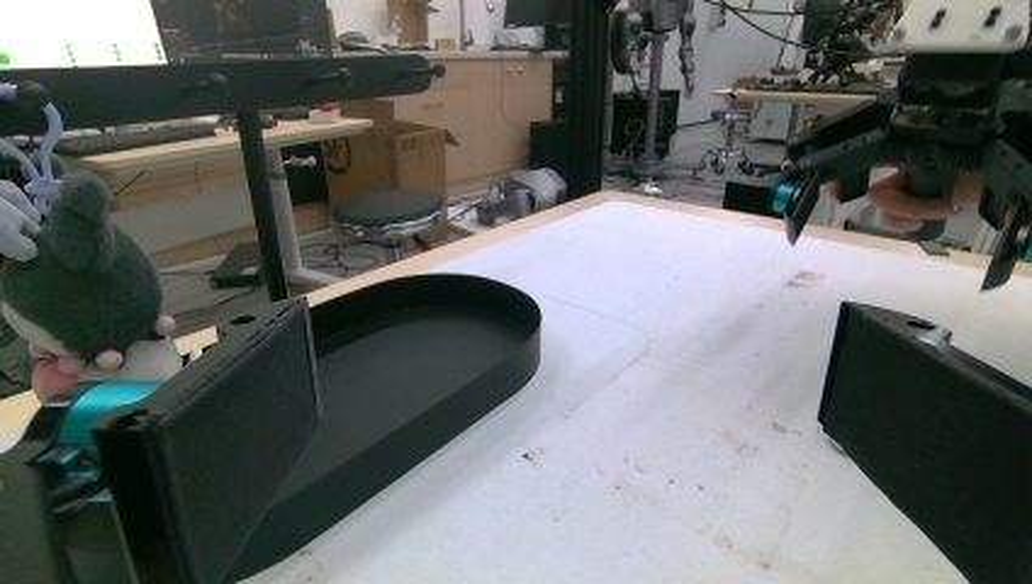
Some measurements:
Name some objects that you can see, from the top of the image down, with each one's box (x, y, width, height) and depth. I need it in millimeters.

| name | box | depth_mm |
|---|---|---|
| black computer tower | [545, 24, 27, 27] | 3610 |
| wooden cabinet | [389, 51, 171, 146] | 3284 |
| black computer tower | [611, 90, 68, 68] | 3789 |
| cardboard box | [321, 100, 137, 141] | 2217 |
| black computer tower | [528, 119, 44, 63] | 3362 |
| black keyboard | [54, 124, 163, 34] | 1179 |
| green plush toy | [0, 173, 183, 226] | 219 |
| round black stool | [333, 190, 112, 73] | 1362 |
| black oval tray | [229, 275, 311, 304] | 363 |

